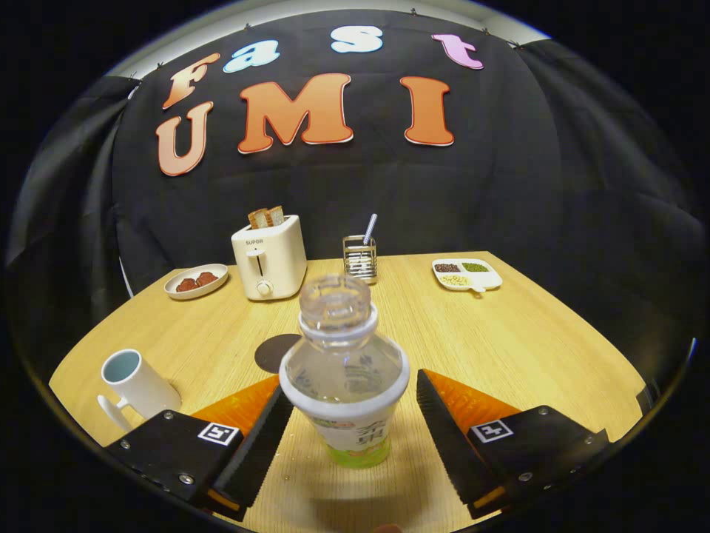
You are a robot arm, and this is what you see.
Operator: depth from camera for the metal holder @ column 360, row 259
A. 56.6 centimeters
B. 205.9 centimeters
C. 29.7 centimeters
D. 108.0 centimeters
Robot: A
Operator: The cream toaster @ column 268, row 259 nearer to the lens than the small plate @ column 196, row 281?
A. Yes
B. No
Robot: A
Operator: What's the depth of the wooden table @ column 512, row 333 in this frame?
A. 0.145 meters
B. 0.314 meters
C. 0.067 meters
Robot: B
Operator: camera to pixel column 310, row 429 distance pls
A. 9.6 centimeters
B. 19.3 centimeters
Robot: B
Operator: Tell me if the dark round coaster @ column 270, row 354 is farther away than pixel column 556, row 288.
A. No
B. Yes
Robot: A
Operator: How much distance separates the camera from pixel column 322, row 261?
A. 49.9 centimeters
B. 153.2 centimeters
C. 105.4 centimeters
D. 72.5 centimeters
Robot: D
